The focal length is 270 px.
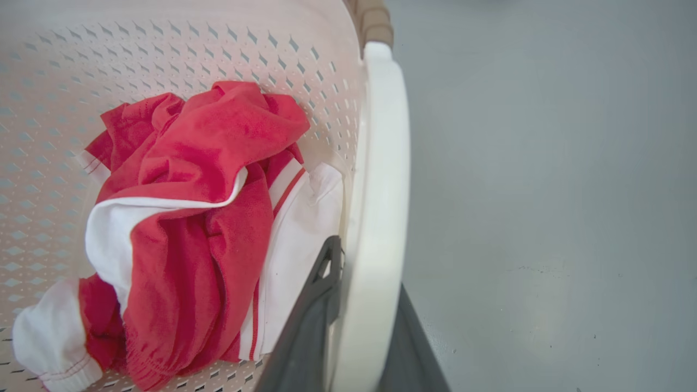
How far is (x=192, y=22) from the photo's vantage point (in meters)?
0.147

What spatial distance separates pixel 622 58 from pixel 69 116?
2.140ft

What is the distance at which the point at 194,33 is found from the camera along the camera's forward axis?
153 millimetres

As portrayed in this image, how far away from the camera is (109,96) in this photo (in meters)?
0.190

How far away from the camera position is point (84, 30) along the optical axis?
0.495 ft

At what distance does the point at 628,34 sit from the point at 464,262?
452 millimetres

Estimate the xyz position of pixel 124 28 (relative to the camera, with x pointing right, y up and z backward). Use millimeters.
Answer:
(-136, 115, -153)

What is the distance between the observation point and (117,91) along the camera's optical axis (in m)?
0.188

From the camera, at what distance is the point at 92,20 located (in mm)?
147

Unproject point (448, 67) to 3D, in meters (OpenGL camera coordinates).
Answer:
(0.138, 0.207, -0.361)

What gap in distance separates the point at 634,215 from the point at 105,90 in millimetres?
575

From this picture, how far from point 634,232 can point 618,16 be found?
0.334 m

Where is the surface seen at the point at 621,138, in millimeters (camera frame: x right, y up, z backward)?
(374, 109, -348)

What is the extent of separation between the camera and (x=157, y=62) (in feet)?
0.564

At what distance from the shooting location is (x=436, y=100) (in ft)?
1.174

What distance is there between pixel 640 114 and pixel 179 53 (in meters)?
0.551

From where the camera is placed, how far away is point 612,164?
1.112 ft
